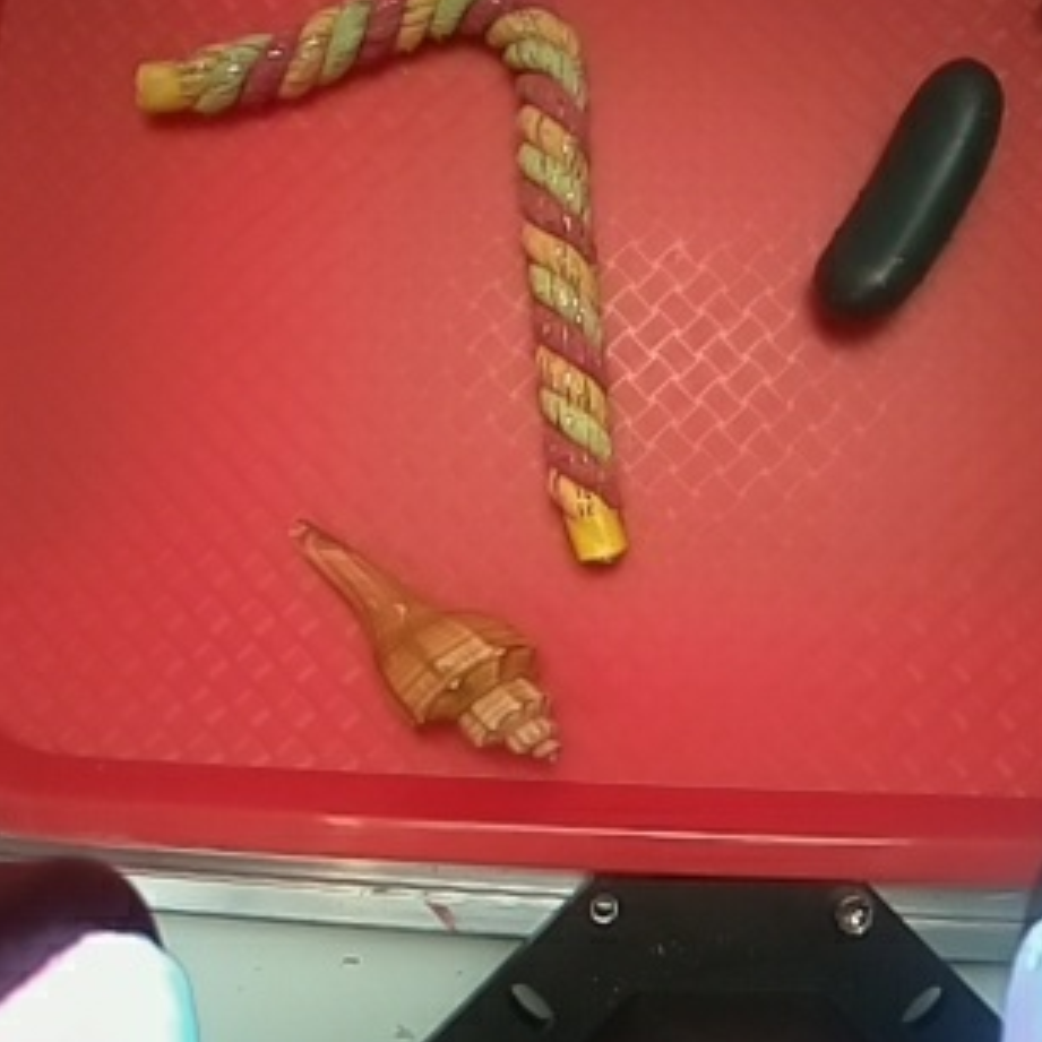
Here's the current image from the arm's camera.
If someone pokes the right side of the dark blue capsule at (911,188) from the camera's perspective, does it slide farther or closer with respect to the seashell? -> closer
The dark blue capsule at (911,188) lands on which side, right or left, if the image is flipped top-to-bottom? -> right
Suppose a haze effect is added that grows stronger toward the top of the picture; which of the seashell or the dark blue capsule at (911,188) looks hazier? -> the dark blue capsule
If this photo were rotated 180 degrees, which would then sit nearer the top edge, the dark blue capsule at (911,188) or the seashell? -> the seashell
